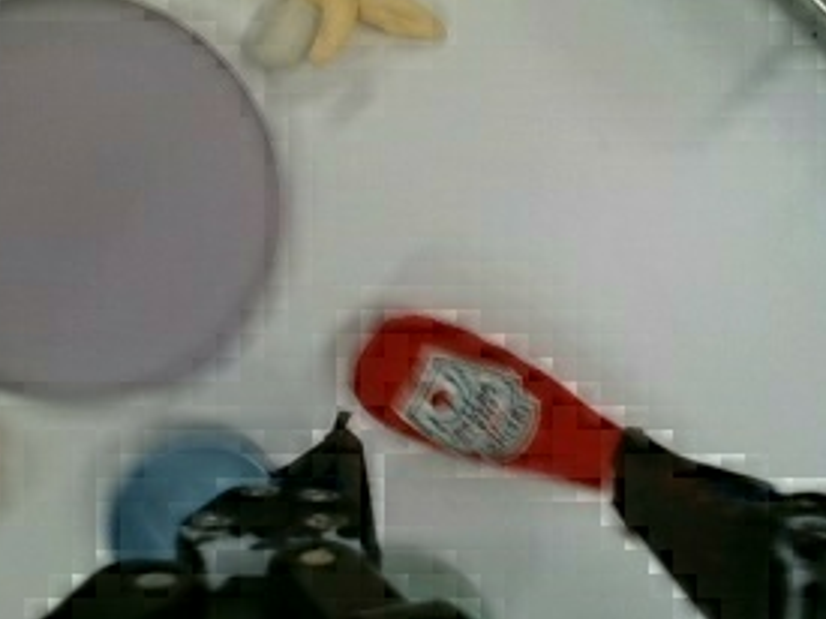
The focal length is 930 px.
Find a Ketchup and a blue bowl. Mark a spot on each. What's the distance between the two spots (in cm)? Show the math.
Ketchup: at (482, 407), depth ≈ 54.4 cm
Blue bowl: at (181, 491), depth ≈ 55.0 cm
Difference in the image plane ≈ 18.3 cm
Depth difference = 55.0 - 54.4 = 0.6 cm
Straight-line distance = √(difference in the image plane² + depth difference²) = √(18.3² + 0.6²) = 18.3 cm
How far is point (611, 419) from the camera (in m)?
0.573
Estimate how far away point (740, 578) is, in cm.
13.6
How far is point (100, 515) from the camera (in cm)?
56.7
